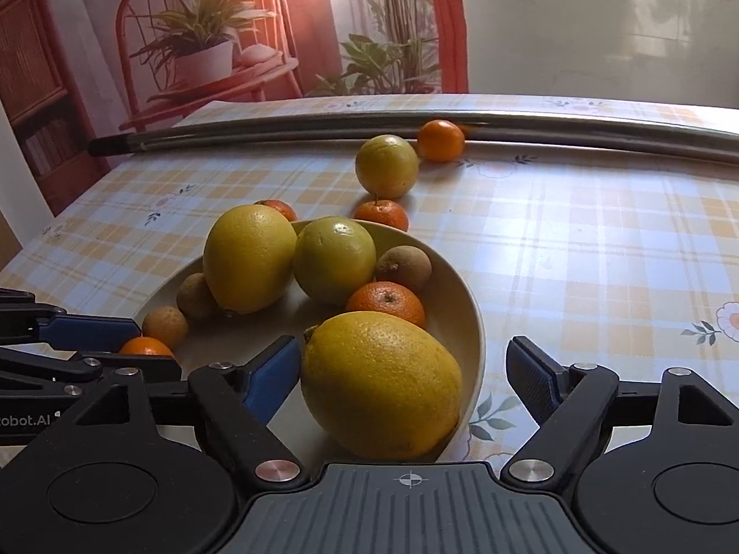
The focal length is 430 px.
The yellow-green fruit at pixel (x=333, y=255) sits 21.3 cm from the camera.
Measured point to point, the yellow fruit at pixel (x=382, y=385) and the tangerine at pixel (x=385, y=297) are 7.6 cm apart.
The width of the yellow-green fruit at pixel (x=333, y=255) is 4.3 cm.
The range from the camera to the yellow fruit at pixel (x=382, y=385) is 12.0 cm.
